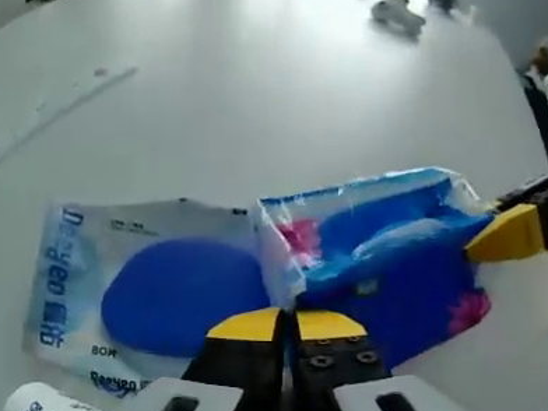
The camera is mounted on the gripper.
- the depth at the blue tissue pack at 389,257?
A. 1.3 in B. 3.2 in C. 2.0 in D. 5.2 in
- D
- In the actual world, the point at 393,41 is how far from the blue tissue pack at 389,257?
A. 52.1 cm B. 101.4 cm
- A
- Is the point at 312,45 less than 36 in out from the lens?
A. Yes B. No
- A
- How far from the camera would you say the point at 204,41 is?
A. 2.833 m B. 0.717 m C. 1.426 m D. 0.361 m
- D
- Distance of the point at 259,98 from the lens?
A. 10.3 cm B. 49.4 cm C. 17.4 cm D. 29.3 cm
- D
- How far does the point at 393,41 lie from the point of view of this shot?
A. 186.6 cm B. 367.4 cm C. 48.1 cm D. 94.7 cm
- C
